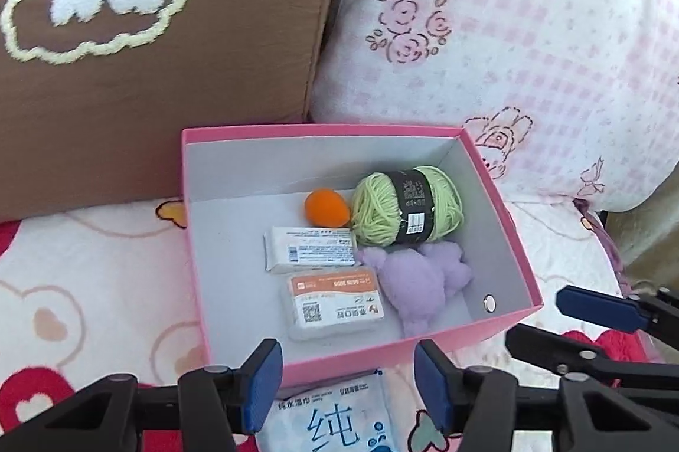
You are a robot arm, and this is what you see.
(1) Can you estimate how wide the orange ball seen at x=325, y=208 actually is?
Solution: 46mm
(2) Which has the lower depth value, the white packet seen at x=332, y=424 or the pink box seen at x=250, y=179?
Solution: the white packet
